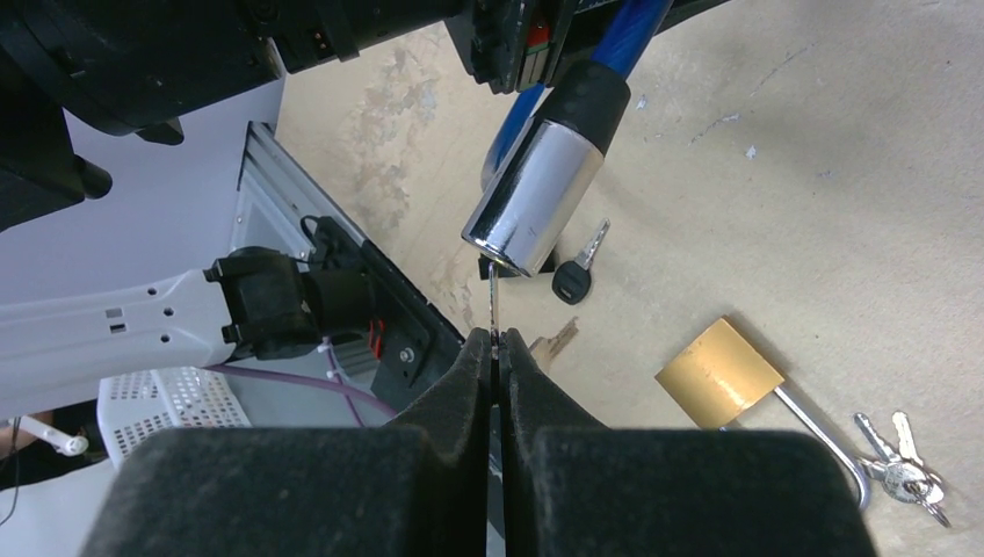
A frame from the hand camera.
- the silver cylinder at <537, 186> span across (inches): 1
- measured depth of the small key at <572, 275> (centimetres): 34
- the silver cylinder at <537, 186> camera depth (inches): 5
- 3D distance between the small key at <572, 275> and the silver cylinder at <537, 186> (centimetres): 21
